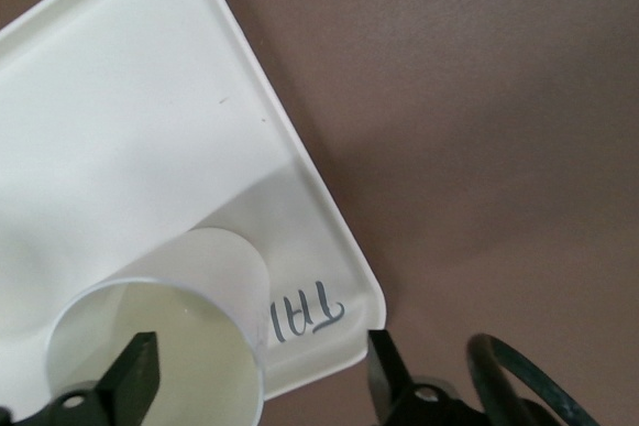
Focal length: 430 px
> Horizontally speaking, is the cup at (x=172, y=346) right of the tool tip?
No.
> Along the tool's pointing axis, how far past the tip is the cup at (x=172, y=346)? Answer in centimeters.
That'd be 3.5 centimeters.
